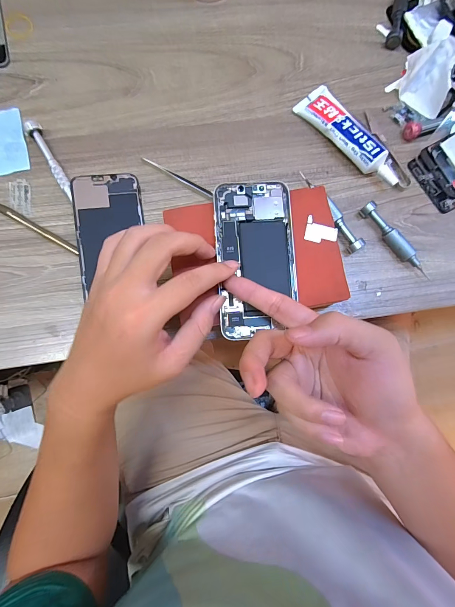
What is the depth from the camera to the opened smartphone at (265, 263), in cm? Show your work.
Opposite edges: (239, 183), (248, 340)
True size across the view ~ 14.4 cm
Size in the image = sqrt((248 - 239)**2 + (340 - 183)**2) = 157 px
Focal length ~ 300 px
Distance = focal length * true size / size in the image = 300 * 14.4 / 157 = 27.5 cm
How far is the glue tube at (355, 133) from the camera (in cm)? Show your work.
Opposite edges: (309, 93), (404, 188)
True size across the view ~ 14.8 cm
Size in the image = sqrt((404 - 309)**2 + (188 - 93)**2) = 134 px
Distance = focal length * true size / size in the image = 300 * 14.8 / 134 = 33.1 cm
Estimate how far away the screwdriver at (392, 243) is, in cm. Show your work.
Opposite edges: (364, 205), (425, 277)
True size across the view ~ 10.0 cm
Size in the image = sqrt((425 - 364)**2 + (277 - 205)**2) = 94 px
Distance = focal length * true size / size in the image = 300 * 10.0 / 94 = 31.9 cm
